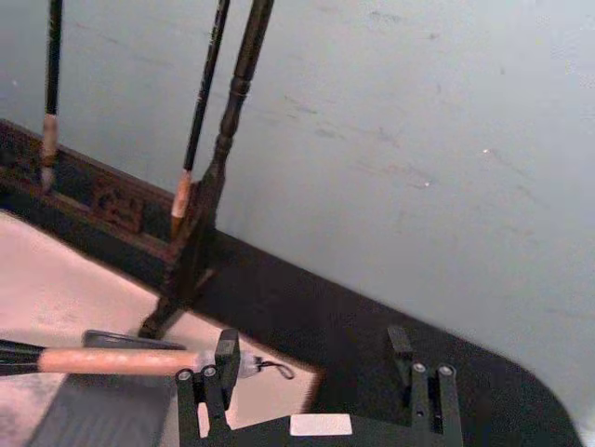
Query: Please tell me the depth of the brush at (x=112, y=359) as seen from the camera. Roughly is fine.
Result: ~19 centimetres
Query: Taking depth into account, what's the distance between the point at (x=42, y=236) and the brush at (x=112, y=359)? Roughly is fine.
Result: ~23 centimetres
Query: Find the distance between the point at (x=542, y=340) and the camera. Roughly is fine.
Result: ~41 centimetres
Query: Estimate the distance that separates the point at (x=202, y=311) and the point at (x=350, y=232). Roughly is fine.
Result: ~19 centimetres
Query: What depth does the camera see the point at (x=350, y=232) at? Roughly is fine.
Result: ~43 centimetres
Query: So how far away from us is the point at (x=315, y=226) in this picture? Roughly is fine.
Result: ~44 centimetres
